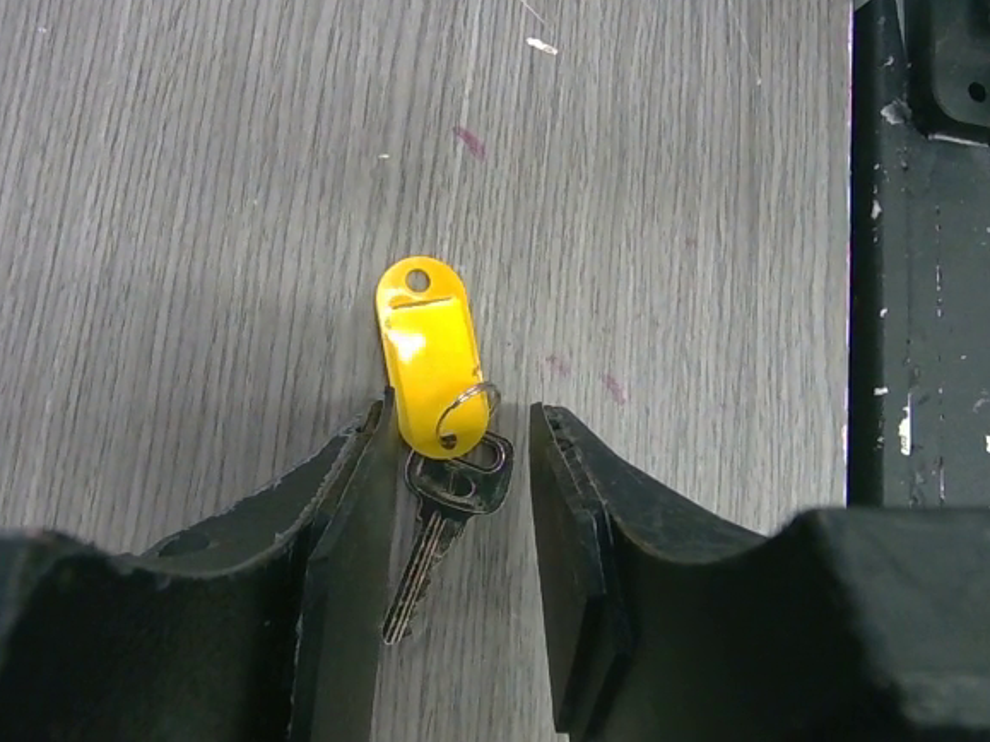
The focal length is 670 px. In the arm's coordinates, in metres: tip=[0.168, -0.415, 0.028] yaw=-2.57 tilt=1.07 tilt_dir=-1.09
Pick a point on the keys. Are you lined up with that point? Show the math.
Keys: at (433, 436)
Spot straight below the gripper: (467, 419)
Error right in the image ≈ -0.007 m
Error up in the image ≈ -0.004 m
Image right, in the arm's axes = (cos(yaw), sin(yaw)) = (cos(-2.57), sin(-2.57)) = (-0.841, -0.541)
Image up, in the arm's axes = (-sin(yaw), cos(yaw)) = (0.541, -0.841)
Move = error right × image right + error up × image up = -0.007 × (-0.841, -0.541) + (-0.004) × (0.541, -0.841) = (0.004, 0.007) m
New position = tip + move = (0.168, -0.415) + (0.004, 0.007) = (0.172, -0.408) m
Length of the move = √(0.004² + 0.007²) = 0.008 m
Lined up (within 0.02 m)? 0.008 < 0.02, so yes
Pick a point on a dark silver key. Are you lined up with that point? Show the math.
Dark silver key: at (430, 530)
Spot straight below the gripper: (467, 419)
Error right in the image ≈ -0.007 m
Error up in the image ≈ -0.025 m
Image right, in the arm's axes = (cos(yaw), sin(yaw)) = (cos(-2.57), sin(-2.57)) = (-0.841, -0.541)
Image up, in the arm's axes = (-sin(yaw), cos(yaw)) = (0.541, -0.841)
Move = error right × image right + error up × image up = -0.007 × (-0.841, -0.541) + (-0.025) × (0.541, -0.841) = (-0.008, 0.025) m
New position = tip + move = (0.168, -0.415) + (-0.008, 0.025) = (0.160, -0.390) m
Length of the move = √((-0.008)² + 0.025²) = 0.026 m
Lined up (within 0.02 m)? 0.026 ≥ 0.02, so no
